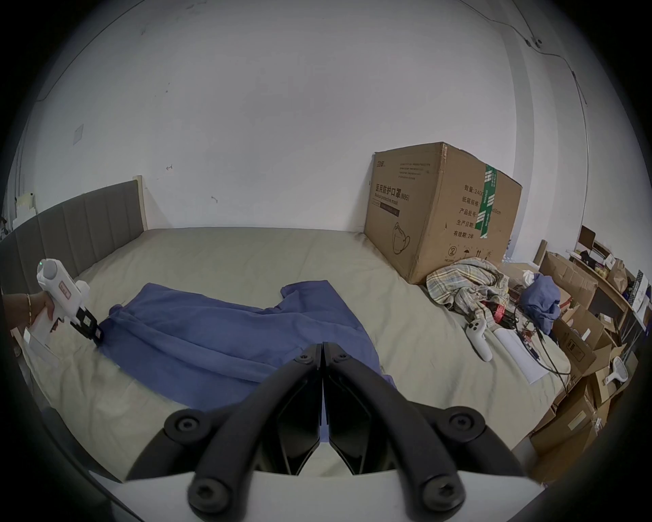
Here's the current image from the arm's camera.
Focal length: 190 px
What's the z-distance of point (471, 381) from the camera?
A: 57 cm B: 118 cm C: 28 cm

C

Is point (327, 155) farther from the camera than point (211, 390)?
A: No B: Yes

B

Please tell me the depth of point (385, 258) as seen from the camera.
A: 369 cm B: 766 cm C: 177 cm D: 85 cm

D

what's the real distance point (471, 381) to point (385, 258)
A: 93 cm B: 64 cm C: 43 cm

B

